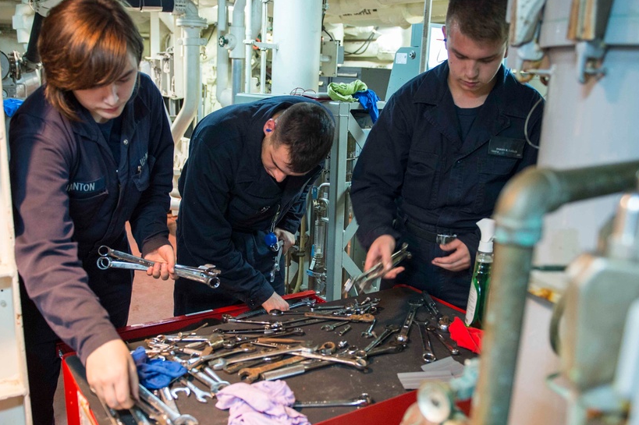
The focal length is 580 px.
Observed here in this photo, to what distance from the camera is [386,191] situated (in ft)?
5.85

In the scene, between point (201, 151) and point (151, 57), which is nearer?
point (201, 151)

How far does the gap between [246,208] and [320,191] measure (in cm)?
84

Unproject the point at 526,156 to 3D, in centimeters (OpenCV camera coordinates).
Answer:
(58, -16, 166)

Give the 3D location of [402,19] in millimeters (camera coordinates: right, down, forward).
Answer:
(788, -1825, 5549)

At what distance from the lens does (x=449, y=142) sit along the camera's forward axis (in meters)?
1.69

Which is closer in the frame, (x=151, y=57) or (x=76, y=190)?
(x=76, y=190)

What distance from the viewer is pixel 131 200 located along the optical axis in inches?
60.8

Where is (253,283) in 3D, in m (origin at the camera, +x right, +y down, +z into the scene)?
(-0.19, 0.20, 1.66)

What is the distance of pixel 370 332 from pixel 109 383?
62 centimetres

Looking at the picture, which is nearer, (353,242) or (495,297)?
(495,297)

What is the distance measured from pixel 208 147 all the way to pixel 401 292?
712 millimetres

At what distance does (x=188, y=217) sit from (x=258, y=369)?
2.40 feet

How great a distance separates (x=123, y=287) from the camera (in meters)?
1.68

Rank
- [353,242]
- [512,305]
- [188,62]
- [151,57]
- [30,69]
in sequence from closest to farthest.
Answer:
[512,305], [353,242], [30,69], [188,62], [151,57]

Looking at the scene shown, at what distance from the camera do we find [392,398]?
1.08 metres

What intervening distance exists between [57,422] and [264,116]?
155cm

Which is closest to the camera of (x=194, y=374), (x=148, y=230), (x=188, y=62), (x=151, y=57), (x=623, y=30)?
(x=623, y=30)

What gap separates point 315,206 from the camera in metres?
2.69

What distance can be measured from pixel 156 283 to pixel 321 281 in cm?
176

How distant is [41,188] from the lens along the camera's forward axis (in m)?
1.18

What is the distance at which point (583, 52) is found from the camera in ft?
2.03

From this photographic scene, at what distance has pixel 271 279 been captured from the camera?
215 cm
